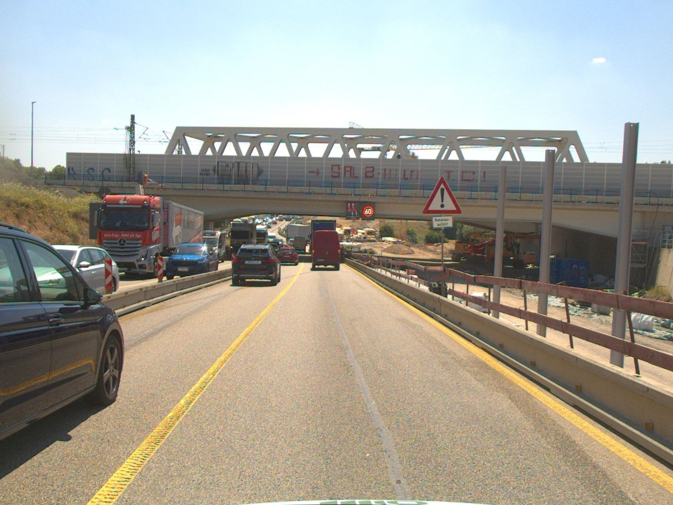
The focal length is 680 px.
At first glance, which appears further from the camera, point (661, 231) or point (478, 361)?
point (661, 231)

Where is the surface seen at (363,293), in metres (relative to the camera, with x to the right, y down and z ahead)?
(0.94, 1.36, 23.74)

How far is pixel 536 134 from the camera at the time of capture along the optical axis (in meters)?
78.2

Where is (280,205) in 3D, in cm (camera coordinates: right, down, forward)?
(-590, -469, 7147)

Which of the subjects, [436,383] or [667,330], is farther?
[667,330]

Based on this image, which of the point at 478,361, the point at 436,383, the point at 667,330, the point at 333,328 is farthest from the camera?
the point at 667,330

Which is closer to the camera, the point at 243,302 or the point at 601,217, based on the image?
the point at 243,302

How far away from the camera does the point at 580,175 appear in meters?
76.4

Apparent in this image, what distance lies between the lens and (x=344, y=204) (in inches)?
2759

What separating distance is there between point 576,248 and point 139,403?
7924 centimetres

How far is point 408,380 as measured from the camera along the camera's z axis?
316 inches

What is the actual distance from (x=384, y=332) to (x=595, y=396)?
6.28 meters

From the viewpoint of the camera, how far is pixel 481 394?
7370 mm

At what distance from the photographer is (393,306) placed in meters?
18.3

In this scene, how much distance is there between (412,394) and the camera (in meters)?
7.26

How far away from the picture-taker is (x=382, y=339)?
38.3ft

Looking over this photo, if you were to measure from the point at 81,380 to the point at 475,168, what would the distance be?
74793 millimetres

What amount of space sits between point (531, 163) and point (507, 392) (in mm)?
73849

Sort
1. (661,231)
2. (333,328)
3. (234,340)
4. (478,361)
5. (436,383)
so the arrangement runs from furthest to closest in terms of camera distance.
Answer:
(661,231) → (333,328) → (234,340) → (478,361) → (436,383)

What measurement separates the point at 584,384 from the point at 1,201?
4312 centimetres

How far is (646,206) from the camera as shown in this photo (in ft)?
206

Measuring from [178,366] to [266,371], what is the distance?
3.91 feet

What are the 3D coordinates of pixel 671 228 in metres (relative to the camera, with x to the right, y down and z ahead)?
(31.34, -2.13, 63.36)
